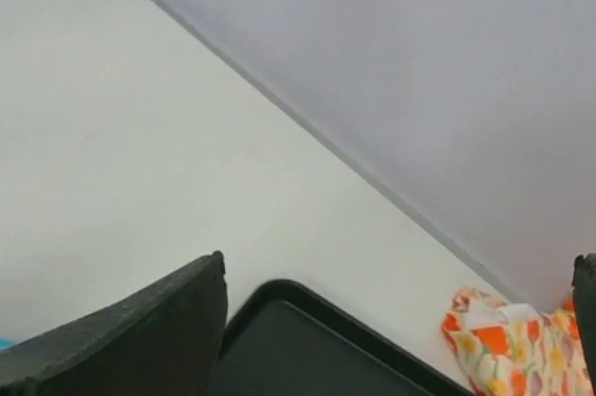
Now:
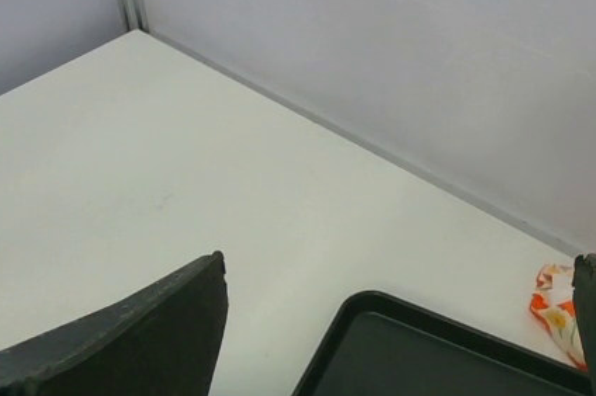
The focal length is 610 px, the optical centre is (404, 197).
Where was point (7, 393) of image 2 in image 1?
on the gripper
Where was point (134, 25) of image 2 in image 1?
out of view
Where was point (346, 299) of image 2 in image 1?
[262, 284]
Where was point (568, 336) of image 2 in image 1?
[474, 361]
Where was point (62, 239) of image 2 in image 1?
out of view
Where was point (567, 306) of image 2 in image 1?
[479, 332]
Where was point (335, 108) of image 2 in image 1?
[287, 86]
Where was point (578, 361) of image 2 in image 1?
[478, 387]
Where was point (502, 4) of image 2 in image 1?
[480, 26]
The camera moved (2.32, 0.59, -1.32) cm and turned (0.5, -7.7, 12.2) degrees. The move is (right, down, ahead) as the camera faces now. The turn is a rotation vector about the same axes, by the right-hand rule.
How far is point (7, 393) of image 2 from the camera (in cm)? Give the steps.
Same point in image 1: it moves with the camera, so can't triangulate
Estimated depth ≈ 6.8 cm
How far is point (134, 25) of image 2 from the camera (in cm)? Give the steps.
Same point in image 1: out of view, so can't triangulate
Estimated depth ≈ 104.0 cm
